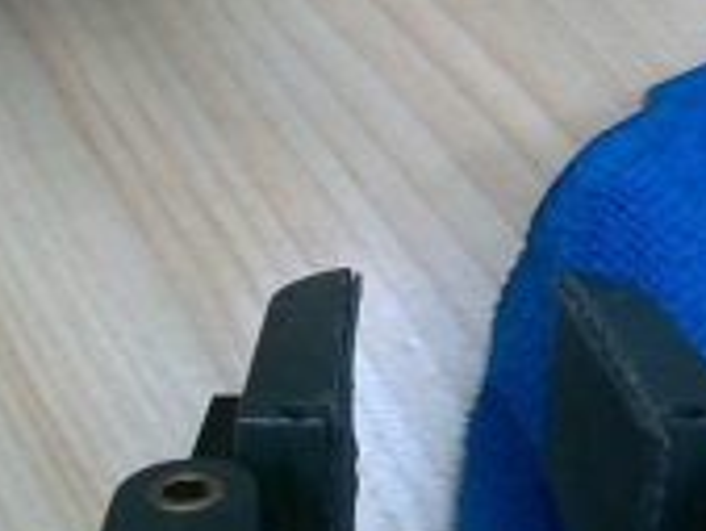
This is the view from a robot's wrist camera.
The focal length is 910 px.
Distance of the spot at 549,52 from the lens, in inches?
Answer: ~6.9 inches.
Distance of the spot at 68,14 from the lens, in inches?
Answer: ~7.1 inches.
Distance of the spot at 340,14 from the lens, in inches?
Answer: ~7.1 inches.
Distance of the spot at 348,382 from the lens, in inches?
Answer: ~3.4 inches.
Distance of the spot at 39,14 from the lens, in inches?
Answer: ~7.1 inches.
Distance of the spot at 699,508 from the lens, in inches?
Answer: ~2.8 inches.
